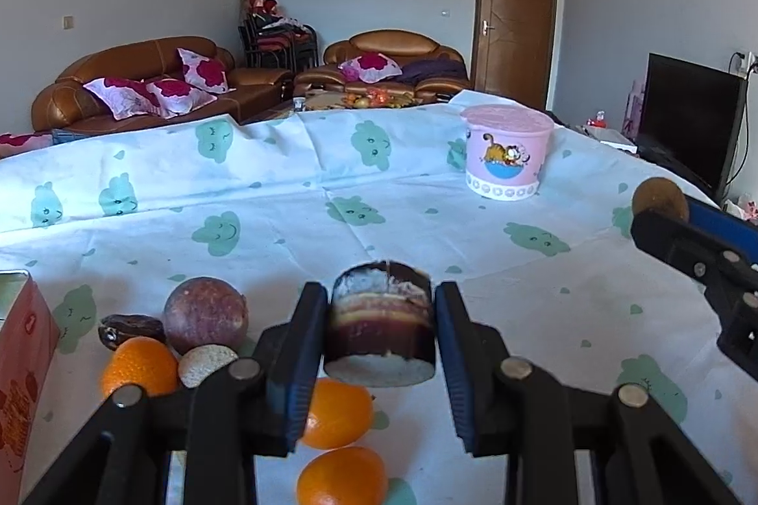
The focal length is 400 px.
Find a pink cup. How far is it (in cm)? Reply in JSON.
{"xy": [508, 137], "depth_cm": 37.8}
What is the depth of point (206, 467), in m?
0.050
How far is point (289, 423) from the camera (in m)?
0.069
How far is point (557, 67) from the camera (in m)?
3.886
